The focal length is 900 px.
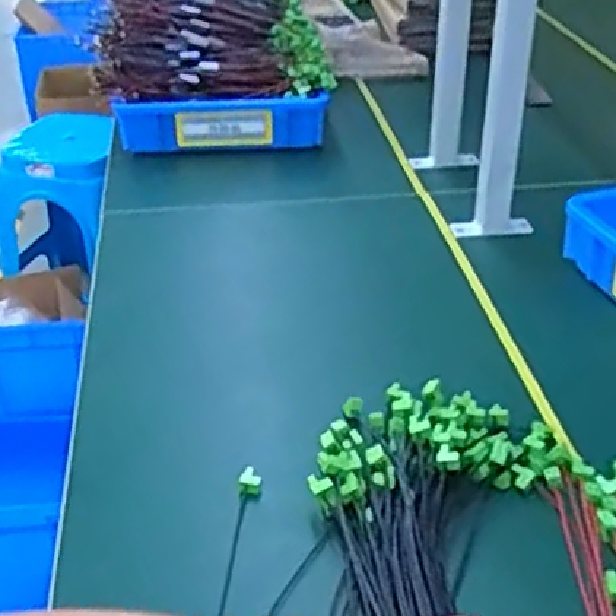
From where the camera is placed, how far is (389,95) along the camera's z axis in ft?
5.027

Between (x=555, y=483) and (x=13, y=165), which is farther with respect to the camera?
(x=13, y=165)

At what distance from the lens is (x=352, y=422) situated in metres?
0.737

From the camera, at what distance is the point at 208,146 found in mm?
1210

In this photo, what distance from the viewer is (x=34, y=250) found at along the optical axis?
84.96 inches

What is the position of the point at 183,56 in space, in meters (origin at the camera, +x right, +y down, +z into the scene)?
(-0.167, -0.336, 1.178)

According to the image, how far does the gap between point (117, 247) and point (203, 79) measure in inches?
11.15

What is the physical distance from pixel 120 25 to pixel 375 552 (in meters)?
0.891

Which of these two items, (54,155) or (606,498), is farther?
(54,155)

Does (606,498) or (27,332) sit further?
(27,332)

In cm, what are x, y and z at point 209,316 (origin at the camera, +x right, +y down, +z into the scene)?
(-12.0, 0.9, 107.8)

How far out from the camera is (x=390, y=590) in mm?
593

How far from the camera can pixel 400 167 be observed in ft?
3.825

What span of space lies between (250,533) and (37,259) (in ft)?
5.337

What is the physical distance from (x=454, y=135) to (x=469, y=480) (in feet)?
1.949

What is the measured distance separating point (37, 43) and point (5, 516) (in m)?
1.792

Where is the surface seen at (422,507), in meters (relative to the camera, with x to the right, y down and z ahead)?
(0.081, 0.142, 0.651)

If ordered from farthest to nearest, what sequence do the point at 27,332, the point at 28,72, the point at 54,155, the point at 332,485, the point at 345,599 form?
1. the point at 28,72
2. the point at 54,155
3. the point at 27,332
4. the point at 332,485
5. the point at 345,599

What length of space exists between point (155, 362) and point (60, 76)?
5.414 feet

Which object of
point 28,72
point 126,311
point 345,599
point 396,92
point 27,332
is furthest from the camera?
point 28,72

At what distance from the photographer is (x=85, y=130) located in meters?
1.890

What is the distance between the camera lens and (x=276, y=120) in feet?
3.905

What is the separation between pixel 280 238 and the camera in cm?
109.6
